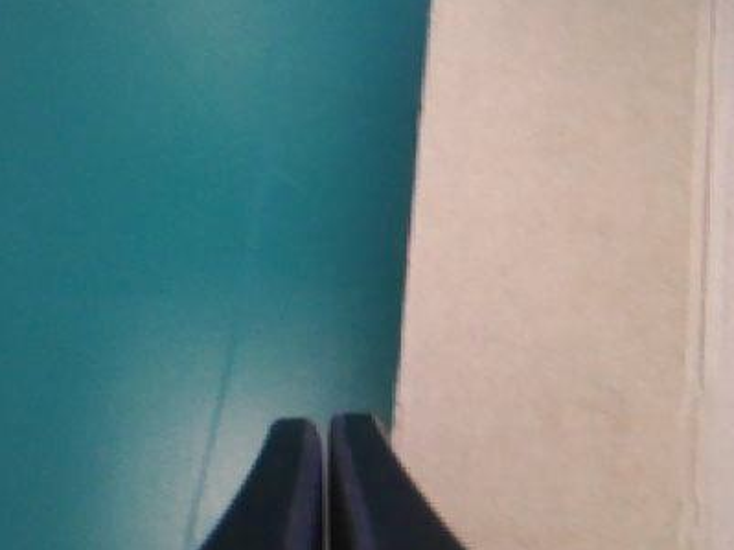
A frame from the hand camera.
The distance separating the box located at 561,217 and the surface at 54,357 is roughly 0.20 m.
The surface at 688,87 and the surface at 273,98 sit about 0.15 m from each other.
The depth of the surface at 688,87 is 0.30 m.
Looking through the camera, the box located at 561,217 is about 0.28 m away.
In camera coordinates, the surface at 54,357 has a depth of 0.35 m.
